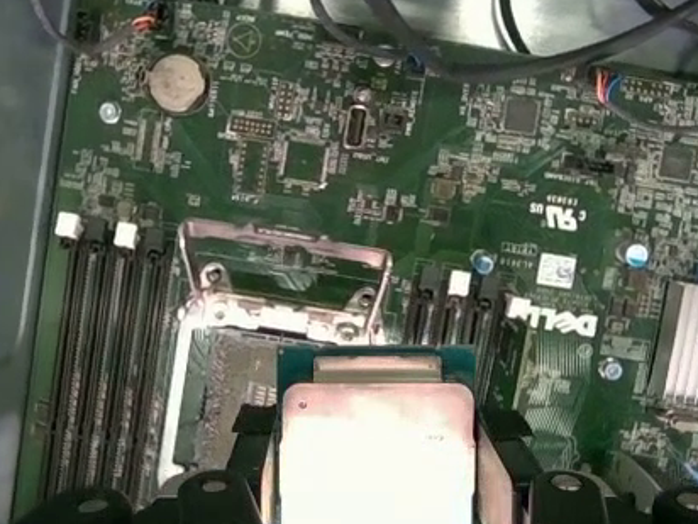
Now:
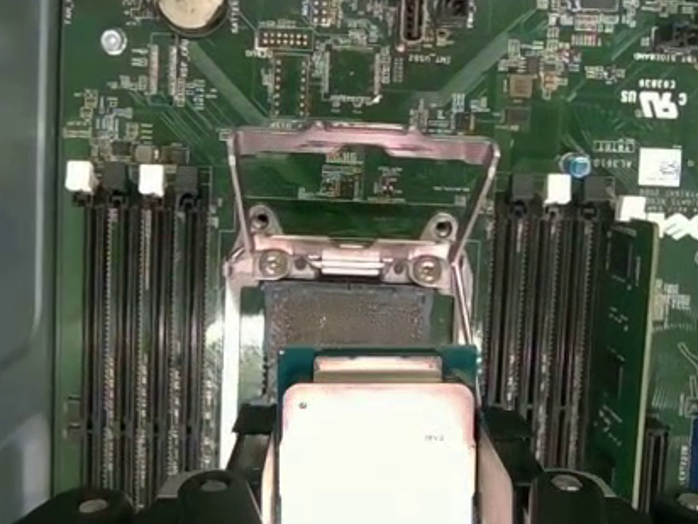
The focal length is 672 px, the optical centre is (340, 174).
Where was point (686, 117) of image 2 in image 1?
[584, 231]
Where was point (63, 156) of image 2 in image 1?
[57, 204]
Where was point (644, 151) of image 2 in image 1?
[544, 256]
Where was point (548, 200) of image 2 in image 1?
[450, 292]
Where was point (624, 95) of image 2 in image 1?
[532, 207]
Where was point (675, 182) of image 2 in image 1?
[568, 284]
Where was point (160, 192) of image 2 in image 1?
[131, 246]
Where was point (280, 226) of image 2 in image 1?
[230, 281]
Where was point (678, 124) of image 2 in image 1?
[576, 236]
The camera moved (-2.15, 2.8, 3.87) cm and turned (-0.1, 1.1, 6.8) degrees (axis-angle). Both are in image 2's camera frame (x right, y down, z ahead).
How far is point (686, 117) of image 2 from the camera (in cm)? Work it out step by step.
In image 1: (584, 231)
Lens distortion: small
Corrected for the turn = (584, 231) rotated by (0.1, -1.1, -6.8) degrees = (574, 201)
Shift in x = 574 - 686 = -112 px
Pixels from centre = 574 - 340 = 234 px
Depth = (focal length * move right - pixels from centre * move ahead) / shift = (672 * (-2.15) - 234 * 3.87) / (-112) = (-1444.8 - 905.58) / (-112) = -2350.38 / (-112) = 21.0 cm
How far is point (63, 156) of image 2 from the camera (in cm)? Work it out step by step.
In image 1: (57, 204)
Lens distortion: small
Corrected for the turn = (57, 204) rotated by (0.1, -1.1, -6.8) degrees = (47, 237)
Shift in y = 237 - 156 = 81 px
Pixels from centre = 237 - 174 = 63 px
Depth = (focal length * move down - pixels from centre * move ahead) / shift = (672 * 2.8 - 63 * 3.87) / 81 = (1881.6 - 243.81) / 81 = 1637.79 / 81 = 20.2 cm
